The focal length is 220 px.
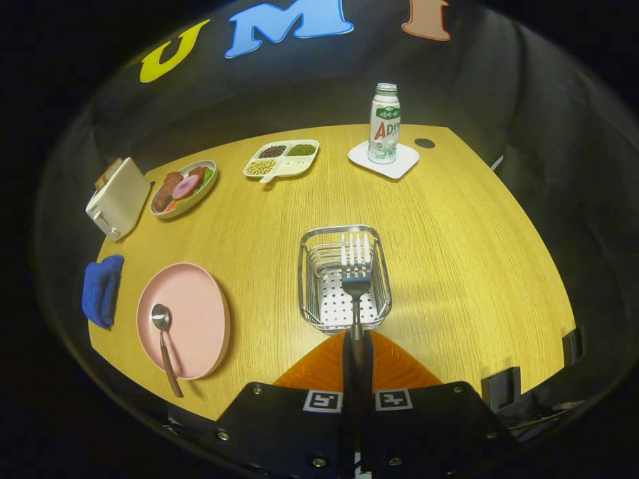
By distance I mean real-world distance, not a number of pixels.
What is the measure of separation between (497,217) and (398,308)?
0.28 metres

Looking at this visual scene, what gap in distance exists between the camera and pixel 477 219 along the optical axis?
0.30 m

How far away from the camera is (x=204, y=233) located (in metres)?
0.38

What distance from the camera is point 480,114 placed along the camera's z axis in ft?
1.46

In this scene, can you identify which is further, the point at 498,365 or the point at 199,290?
the point at 199,290

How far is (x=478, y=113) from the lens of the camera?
1.468 feet

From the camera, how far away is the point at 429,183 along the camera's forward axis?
1.225 ft

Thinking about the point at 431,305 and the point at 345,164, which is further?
the point at 345,164

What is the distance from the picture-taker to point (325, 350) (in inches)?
4.35

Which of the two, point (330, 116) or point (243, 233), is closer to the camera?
point (243, 233)

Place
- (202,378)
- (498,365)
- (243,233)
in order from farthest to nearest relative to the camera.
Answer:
(243,233), (202,378), (498,365)

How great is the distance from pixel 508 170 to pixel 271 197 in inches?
28.21

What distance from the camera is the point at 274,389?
0.07 metres

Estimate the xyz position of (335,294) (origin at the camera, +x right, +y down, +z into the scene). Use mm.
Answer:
(17, 75, 253)

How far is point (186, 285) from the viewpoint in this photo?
11.64 inches

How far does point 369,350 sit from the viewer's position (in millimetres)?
105

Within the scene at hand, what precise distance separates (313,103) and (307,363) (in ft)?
2.27

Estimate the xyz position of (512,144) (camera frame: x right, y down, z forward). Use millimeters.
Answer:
(587, -372, 424)

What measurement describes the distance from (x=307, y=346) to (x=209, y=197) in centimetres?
41.4

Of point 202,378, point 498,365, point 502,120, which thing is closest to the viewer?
point 498,365

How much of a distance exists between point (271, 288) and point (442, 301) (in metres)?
0.23

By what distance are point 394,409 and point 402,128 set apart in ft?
2.29

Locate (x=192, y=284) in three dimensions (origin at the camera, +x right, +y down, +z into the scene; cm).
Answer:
(-20.2, 7.5, 29.5)
